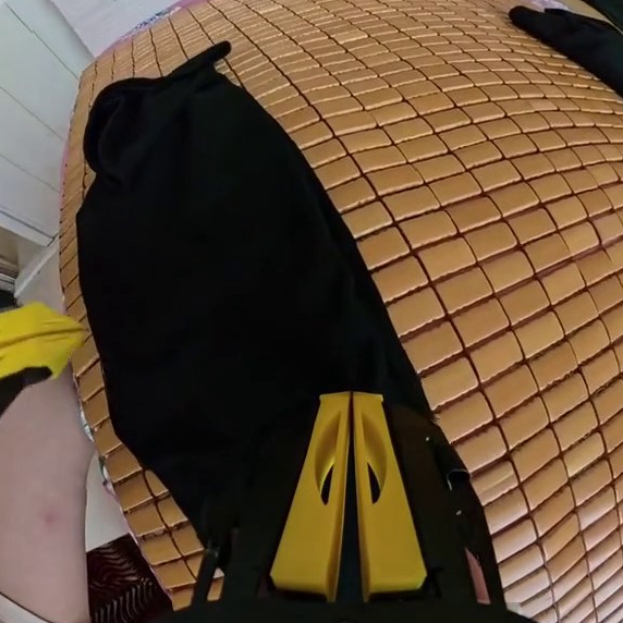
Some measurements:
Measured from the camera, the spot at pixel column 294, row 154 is 23 centimeters away.
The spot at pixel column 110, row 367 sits 21 centimeters from the camera.
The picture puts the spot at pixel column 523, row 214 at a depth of 19 centimeters.
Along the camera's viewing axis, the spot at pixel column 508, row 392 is 16 centimeters out.
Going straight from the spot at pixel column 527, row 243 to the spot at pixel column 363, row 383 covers 16 centimeters.
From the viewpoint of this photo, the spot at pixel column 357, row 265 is 19 centimeters away.
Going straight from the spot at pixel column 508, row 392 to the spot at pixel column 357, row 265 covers 13 centimeters.
